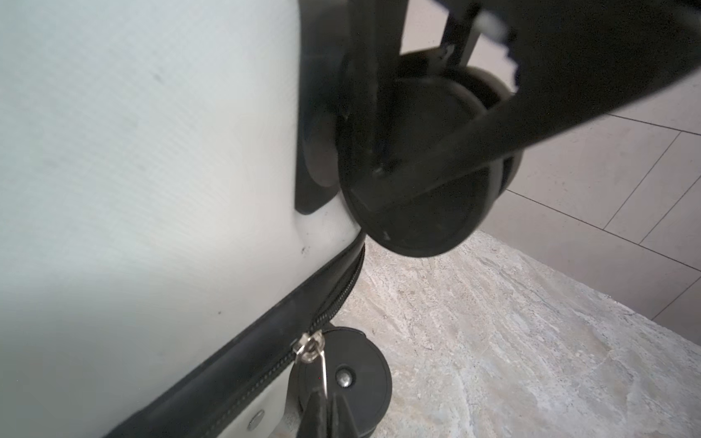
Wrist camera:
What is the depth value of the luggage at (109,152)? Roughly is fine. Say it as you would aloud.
forty-one millimetres
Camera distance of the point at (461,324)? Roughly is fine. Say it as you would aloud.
two hundred eighty-two millimetres
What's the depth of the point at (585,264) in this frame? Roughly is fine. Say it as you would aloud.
four hundred thirty-six millimetres
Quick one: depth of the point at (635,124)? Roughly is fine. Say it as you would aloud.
three hundred eighty-one millimetres
